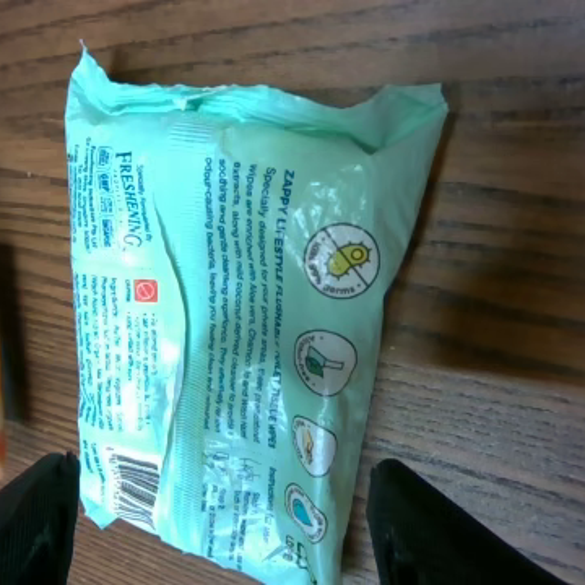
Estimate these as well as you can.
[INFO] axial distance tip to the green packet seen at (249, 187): 1.9 cm
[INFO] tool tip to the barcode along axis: 3.3 cm
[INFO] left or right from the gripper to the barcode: left
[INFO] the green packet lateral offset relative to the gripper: 0.4 cm right
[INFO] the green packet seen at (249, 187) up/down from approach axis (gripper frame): 4.9 cm up
